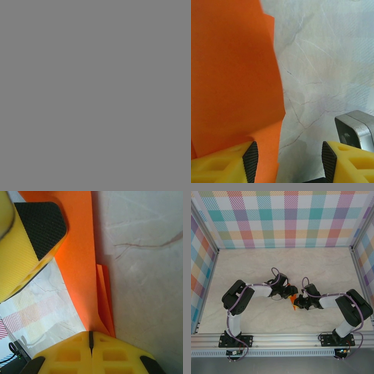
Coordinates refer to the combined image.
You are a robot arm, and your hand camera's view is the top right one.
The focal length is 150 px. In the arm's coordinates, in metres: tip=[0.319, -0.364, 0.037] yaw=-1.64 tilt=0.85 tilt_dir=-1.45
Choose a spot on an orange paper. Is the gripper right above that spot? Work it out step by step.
Orange paper: at (225, 76)
Spot straight below the gripper: (270, 137)
Gap right in the image ≈ -0.025 m
Gap up in the image ≈ 0.047 m
Image right, in the arm's axes = (cos(yaw), sin(yaw)) = (cos(-1.64), sin(-1.64)) = (-0.069, -0.998)
Image up, in the arm's axes = (-sin(yaw), cos(yaw)) = (0.998, -0.069)
Move = gap right × image right + gap up × image up = -0.025 × (-0.069, -0.998) + 0.047 × (0.998, -0.069) = (0.049, 0.022) m
New position = tip + move = (0.319, -0.364) + (0.049, 0.022) = (0.368, -0.342) m
Length of the move = √(0.049² + 0.022²) = 0.054 m
Lined up (within 0.02 m)? 0.054 ≥ 0.02, so no
